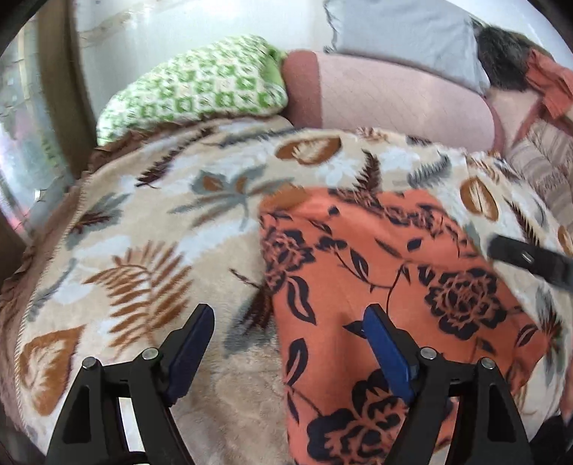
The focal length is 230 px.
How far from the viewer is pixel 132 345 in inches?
5.65

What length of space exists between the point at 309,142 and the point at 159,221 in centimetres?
31.9

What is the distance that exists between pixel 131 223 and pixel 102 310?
13.9cm

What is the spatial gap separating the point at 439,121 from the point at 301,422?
2.353 feet

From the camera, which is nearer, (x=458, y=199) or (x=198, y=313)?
(x=198, y=313)

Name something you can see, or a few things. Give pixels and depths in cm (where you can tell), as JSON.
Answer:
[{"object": "orange cloth", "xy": [382, 288], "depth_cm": 15.0}, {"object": "pink bolster", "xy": [393, 97], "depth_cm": 48.4}, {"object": "green checked pillow", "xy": [198, 89], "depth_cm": 40.8}, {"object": "leaf-patterned blanket", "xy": [138, 250], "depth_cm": 23.7}, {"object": "grey pillow", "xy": [401, 29]}]

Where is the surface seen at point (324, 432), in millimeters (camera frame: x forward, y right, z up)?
(79, 19, -95)

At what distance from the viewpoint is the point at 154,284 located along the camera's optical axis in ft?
0.659

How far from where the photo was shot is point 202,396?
129 millimetres

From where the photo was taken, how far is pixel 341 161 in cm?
38.8

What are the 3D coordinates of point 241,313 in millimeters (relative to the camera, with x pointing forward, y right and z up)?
(188, -39, -69)

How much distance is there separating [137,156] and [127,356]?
0.380 meters

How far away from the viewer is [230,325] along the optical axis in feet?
0.585

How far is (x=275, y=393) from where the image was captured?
0.135 meters

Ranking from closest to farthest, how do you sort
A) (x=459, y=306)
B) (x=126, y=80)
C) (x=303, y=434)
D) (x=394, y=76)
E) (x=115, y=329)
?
(x=303, y=434) < (x=459, y=306) < (x=115, y=329) < (x=394, y=76) < (x=126, y=80)

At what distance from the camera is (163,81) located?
0.402m

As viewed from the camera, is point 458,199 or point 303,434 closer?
point 303,434

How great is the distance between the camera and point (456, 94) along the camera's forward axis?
0.472 m
